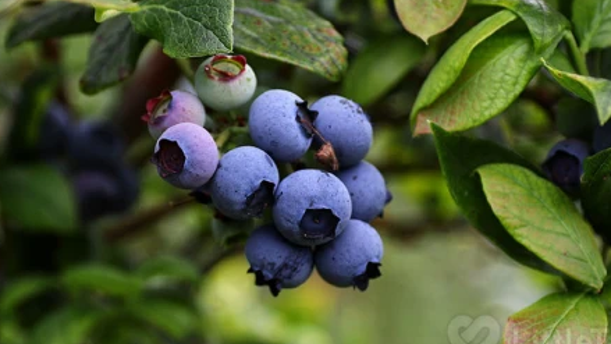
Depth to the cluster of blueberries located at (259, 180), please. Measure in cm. Around 26.8 centimetres
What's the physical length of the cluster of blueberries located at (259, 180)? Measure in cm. Around 5.6 centimetres
